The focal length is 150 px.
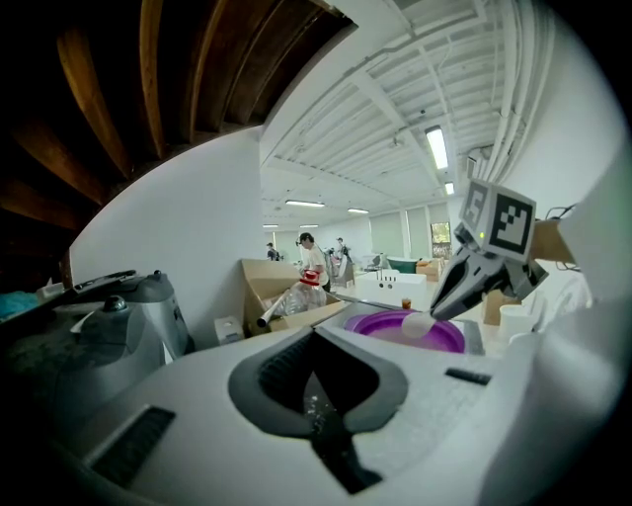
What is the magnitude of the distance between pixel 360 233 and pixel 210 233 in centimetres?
523.6

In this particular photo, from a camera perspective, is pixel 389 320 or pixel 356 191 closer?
pixel 389 320

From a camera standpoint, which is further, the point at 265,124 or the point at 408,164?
the point at 408,164

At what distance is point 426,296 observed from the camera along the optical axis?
282.9 centimetres

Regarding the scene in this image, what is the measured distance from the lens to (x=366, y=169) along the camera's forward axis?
2.641 metres

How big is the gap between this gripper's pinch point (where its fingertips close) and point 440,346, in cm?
21.7

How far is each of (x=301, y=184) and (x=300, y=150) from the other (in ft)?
3.679

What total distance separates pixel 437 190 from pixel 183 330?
18.274ft

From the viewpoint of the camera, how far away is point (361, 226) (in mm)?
5506

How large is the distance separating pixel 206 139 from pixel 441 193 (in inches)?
217.84

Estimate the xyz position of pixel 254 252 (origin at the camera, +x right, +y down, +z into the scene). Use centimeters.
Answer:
(-55.0, -0.2, 133.4)

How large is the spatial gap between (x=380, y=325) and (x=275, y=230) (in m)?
5.446

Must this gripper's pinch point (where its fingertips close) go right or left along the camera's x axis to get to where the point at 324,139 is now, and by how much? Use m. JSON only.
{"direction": "right", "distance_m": 0.141}

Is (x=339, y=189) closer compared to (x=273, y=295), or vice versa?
(x=273, y=295)

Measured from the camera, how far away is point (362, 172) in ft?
9.103

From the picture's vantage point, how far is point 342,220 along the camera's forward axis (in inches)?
227.04

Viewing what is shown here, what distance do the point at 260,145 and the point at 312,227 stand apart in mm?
4769

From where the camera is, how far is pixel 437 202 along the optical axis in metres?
4.009

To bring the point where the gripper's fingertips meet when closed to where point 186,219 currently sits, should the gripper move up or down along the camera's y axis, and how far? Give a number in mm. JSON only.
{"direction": "up", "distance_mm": 305}

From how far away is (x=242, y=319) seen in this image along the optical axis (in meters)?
1.207

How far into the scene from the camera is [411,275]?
2863 millimetres

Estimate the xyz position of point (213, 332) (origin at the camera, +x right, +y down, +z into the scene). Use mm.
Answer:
(-832, 668, 1025)

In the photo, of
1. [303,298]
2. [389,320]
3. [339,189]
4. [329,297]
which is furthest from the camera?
[339,189]

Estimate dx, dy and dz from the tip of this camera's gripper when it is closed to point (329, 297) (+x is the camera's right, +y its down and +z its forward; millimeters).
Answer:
(105, 268, 918)

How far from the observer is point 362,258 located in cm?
560.0

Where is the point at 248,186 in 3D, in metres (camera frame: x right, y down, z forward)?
(-0.616, -0.632, 1.283)

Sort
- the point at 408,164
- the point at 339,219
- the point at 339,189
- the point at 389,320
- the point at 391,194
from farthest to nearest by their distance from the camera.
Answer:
the point at 339,219
the point at 391,194
the point at 339,189
the point at 408,164
the point at 389,320
